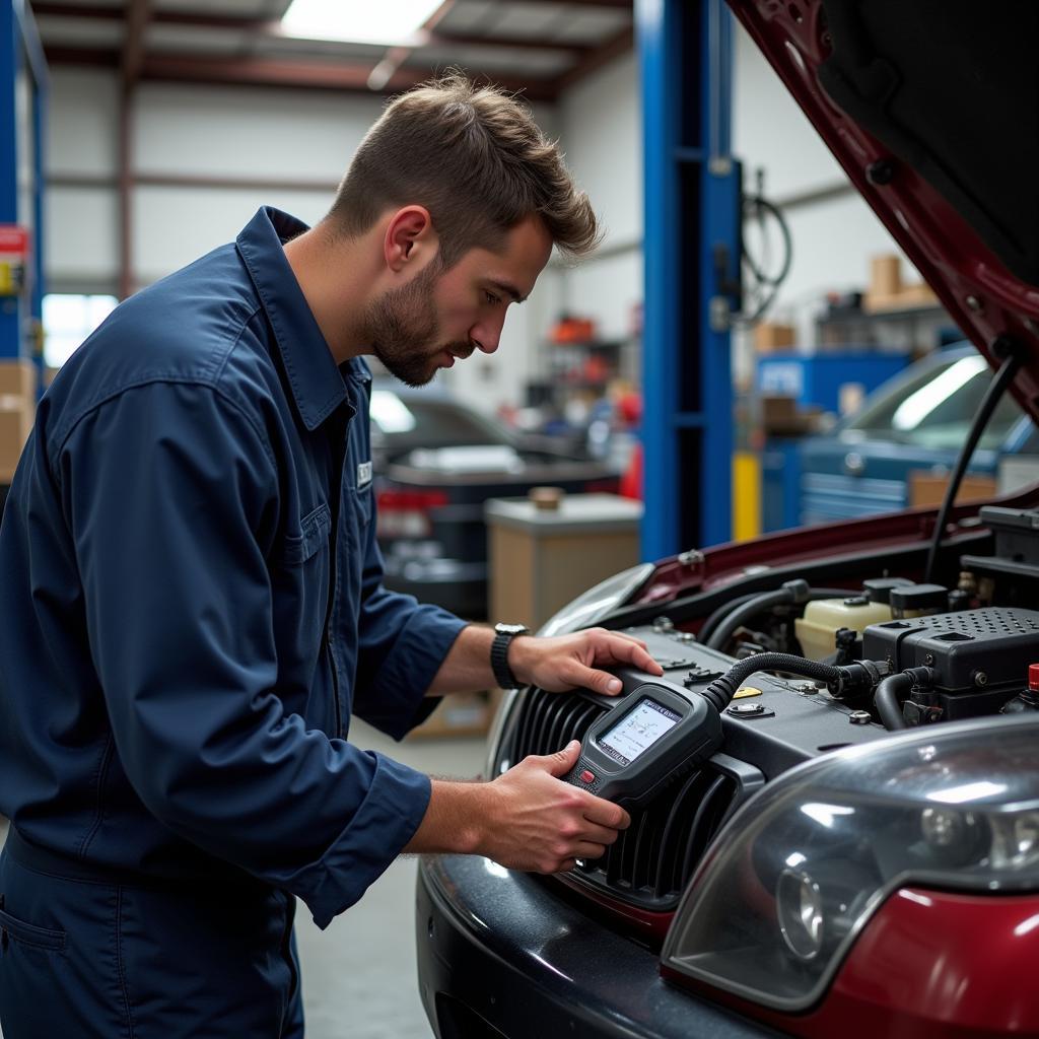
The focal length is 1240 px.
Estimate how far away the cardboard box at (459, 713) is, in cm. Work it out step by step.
Edges: (409, 740), (500, 695)
Actual size ≈ 35.8 cm
Size in pixels = sqrt((500 - 409)^2 + (740 - 695)^2) = 102 px
Depth = focal length * actual size / size in pixels = 1240 * 35.8 / 102 = 435.2 cm
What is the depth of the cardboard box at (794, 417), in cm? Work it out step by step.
Edges: (760, 416), (821, 416)
Actual size ≈ 31.0 cm
Size in pixels = 821 - 760 = 61 px
Depth = focal length * actual size / size in pixels = 1240 * 31.0 / 61 = 630.2 cm
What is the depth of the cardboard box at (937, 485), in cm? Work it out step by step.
Edges: (908, 490), (997, 490)
Actual size ≈ 30.2 cm
Size in pixels = 997 - 908 = 89 px
Depth = focal length * actual size / size in pixels = 1240 * 30.2 / 89 = 420.8 cm
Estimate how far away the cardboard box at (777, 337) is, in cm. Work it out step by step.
Edges: (753, 337), (796, 337)
Actual size ≈ 35.7 cm
Size in pixels = 796 - 753 = 43 px
Depth = focal length * actual size / size in pixels = 1240 * 35.7 / 43 = 1029.5 cm
